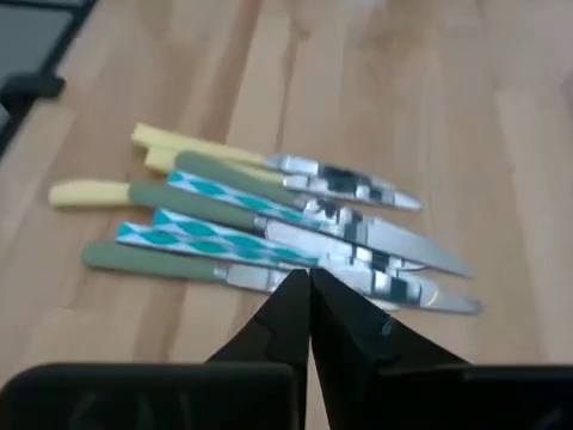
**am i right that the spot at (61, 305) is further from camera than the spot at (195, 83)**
No.

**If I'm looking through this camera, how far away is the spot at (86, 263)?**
~27.4 cm.

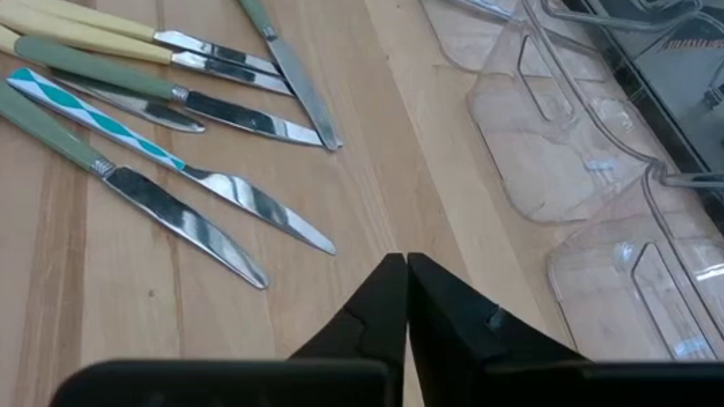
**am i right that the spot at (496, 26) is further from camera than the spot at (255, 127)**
Yes.

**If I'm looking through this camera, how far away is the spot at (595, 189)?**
~30.1 cm.

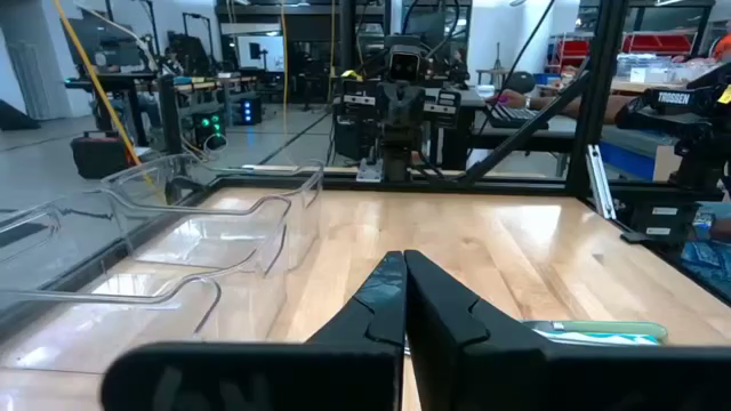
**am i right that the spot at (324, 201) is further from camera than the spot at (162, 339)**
Yes.

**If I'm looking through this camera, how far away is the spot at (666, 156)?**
~137.6 cm.

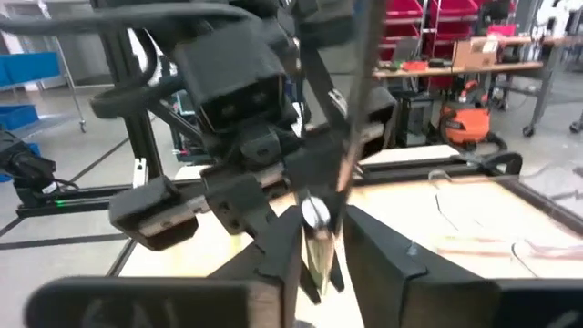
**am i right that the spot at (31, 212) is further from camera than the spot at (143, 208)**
Yes.

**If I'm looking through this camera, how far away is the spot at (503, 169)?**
~65.4 cm.

